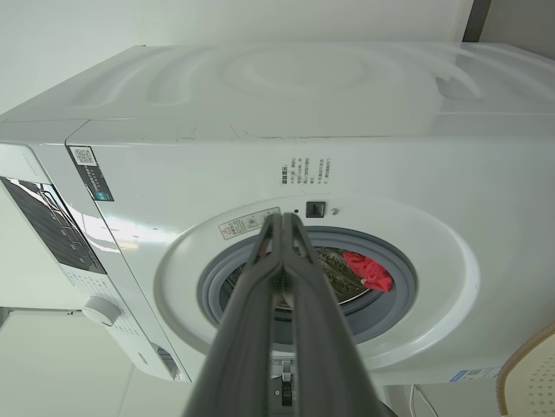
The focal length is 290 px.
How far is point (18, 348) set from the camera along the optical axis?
1.273 m

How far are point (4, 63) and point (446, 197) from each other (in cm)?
110.5

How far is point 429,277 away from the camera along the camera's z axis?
42.3 cm

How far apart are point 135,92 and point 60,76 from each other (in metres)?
0.606

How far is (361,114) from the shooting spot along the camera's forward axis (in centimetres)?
30.1

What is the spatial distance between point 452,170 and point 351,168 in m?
0.102

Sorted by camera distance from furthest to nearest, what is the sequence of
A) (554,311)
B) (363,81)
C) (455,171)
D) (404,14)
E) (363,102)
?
(404,14) > (554,311) > (363,81) > (363,102) > (455,171)

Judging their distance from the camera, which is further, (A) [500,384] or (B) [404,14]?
(B) [404,14]

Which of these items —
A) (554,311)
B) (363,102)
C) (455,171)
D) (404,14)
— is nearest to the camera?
(455,171)

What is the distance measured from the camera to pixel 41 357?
125.3 centimetres

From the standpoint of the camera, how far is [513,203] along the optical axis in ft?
1.004

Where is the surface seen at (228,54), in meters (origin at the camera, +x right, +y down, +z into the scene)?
(-0.103, -0.320, 0.582)

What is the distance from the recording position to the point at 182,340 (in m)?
0.519

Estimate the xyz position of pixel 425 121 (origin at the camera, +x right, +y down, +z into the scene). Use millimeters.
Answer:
(150, -88, 285)

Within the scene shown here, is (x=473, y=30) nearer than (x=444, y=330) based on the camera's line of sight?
No

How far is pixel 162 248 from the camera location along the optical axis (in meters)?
0.356

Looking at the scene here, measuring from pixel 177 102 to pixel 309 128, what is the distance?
6.78 inches

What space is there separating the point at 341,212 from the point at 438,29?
70.2cm

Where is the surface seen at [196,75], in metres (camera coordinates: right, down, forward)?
(-0.127, -0.211, 0.443)

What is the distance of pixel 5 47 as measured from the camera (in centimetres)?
72.0

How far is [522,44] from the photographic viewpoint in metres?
0.583

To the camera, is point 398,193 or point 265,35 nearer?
point 398,193

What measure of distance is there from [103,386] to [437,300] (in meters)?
1.341
